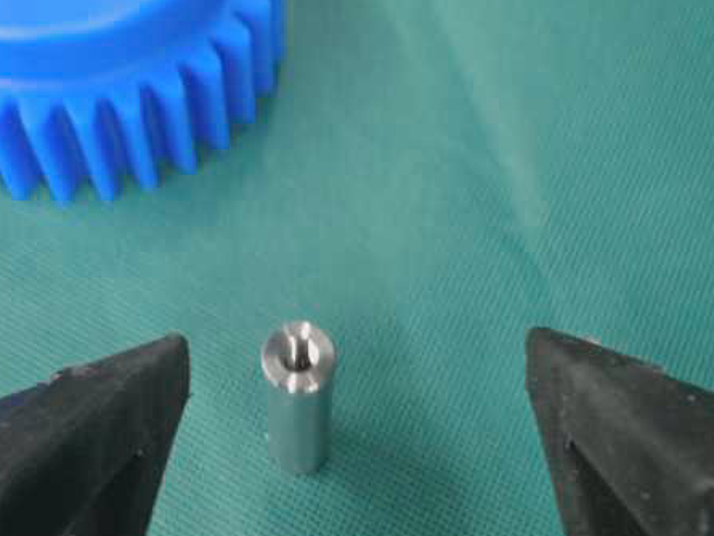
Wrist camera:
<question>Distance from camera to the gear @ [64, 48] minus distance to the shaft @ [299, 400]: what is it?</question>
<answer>Roughly 3.6 cm farther from the camera.</answer>
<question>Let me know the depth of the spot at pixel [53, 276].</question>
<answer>20.9 cm, roughly.</answer>
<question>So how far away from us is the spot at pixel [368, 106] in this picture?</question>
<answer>It's roughly 23.2 cm from the lens.</answer>
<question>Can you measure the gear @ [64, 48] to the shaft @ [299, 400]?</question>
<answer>8.3 cm or so.</answer>
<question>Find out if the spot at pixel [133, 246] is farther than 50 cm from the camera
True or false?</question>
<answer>False.</answer>
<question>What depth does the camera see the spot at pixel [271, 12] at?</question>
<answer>Roughly 22.0 cm from the viewpoint.</answer>
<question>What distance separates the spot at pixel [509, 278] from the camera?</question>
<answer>Roughly 21.2 cm.</answer>
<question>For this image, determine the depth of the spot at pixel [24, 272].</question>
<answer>The spot at pixel [24, 272] sits about 21.0 cm away.</answer>
